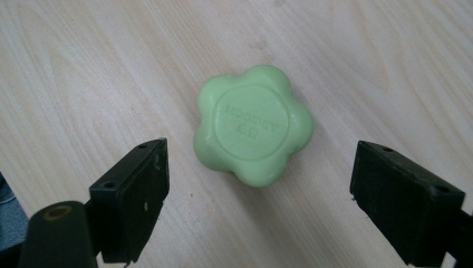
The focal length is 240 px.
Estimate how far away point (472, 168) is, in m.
0.147
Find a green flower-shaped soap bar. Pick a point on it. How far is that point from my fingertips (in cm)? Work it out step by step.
Where the fingertips would meet: at (255, 148), depth ≈ 11.2 cm
Green flower-shaped soap bar: at (254, 130), depth ≈ 11.9 cm
Forward = object depth - fingertip depth = 11.9 - 11.2 = 0.7 cm
Right of the fingertips ≈ 0.0 cm
Down from the fingertips ≈ -0.8 cm
Straight-line distance = √(forward² + right² + down²) = √(0.7² + 0.0² + (-0.8)²) = 1.1 cm
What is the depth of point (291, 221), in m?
0.150
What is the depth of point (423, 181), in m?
0.063
